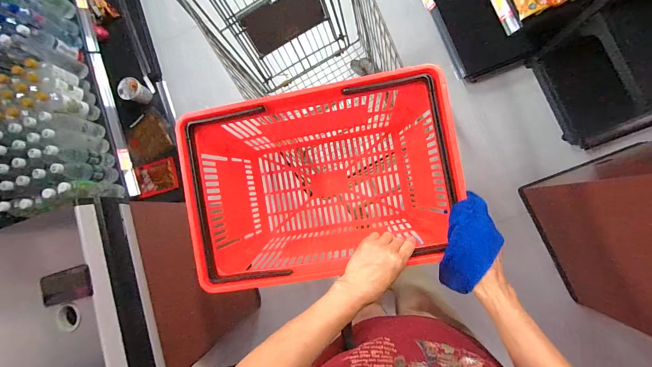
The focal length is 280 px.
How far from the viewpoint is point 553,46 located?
1.088m

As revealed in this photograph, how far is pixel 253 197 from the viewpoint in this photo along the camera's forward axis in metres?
0.709

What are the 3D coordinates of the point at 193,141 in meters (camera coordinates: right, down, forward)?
(-0.246, -0.079, 0.525)

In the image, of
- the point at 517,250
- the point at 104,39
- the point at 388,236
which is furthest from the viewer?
the point at 104,39

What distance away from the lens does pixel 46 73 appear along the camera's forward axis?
3.346 feet

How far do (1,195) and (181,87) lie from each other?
1.077m

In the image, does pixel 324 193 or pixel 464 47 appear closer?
pixel 324 193

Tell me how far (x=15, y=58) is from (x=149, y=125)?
0.561 m

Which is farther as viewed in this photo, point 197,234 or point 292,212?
point 292,212

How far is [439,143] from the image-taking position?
477 millimetres

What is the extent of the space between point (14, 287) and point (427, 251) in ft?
4.967

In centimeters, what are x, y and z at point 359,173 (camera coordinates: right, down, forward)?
(8.5, -2.7, 72.0)

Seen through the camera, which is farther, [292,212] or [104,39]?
[104,39]

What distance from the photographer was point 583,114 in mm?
1095

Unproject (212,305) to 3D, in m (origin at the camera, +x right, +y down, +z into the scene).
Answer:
(-0.454, 0.488, 1.124)

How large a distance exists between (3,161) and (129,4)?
101.4cm

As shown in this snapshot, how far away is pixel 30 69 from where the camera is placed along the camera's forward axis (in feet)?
3.255

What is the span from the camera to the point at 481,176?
1333 mm

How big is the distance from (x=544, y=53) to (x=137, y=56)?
1.940 metres

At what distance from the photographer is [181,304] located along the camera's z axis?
1.000m

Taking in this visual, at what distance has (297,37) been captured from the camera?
95.7cm

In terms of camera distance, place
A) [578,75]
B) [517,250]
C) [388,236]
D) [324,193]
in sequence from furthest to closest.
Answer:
[517,250] → [578,75] → [324,193] → [388,236]

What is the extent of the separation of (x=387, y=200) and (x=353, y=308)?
34.0 cm
